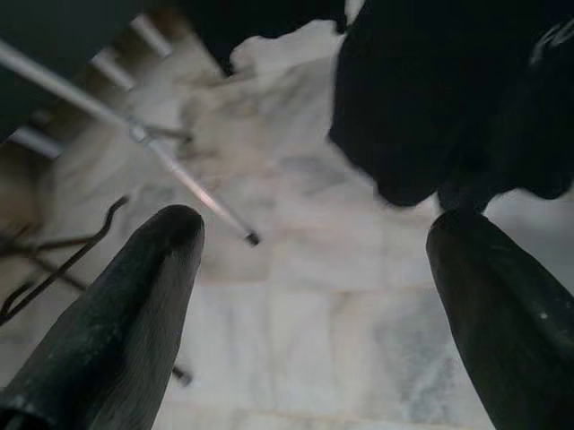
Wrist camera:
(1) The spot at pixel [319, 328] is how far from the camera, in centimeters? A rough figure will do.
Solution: About 77 cm.
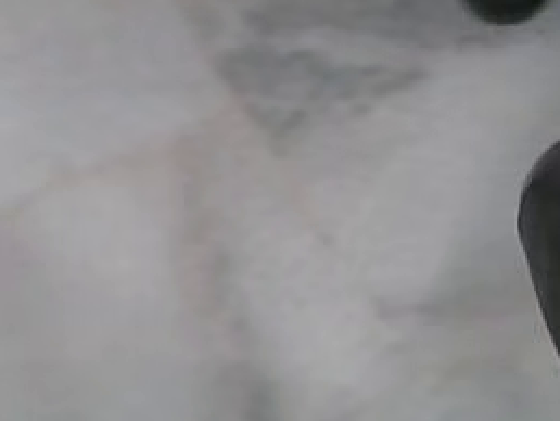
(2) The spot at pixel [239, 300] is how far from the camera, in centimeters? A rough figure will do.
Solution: About 63 cm.
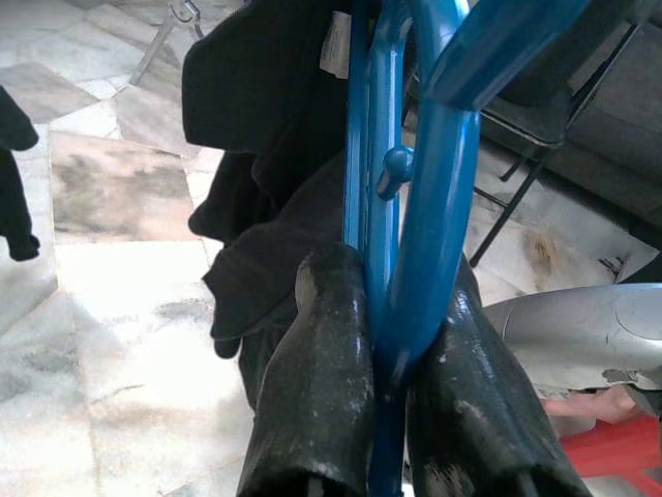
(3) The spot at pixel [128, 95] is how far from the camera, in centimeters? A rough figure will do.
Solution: About 120 cm.
